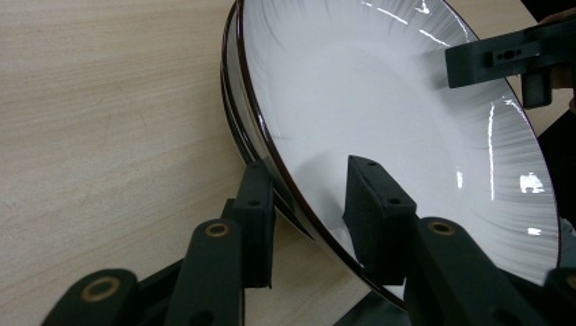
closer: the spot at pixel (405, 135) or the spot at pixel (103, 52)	spot at pixel (103, 52)
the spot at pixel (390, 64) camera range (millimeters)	205
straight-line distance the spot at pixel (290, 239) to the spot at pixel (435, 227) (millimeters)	89
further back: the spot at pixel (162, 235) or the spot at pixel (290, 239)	spot at pixel (290, 239)
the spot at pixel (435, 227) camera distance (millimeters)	70
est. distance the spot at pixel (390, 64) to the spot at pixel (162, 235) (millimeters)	179
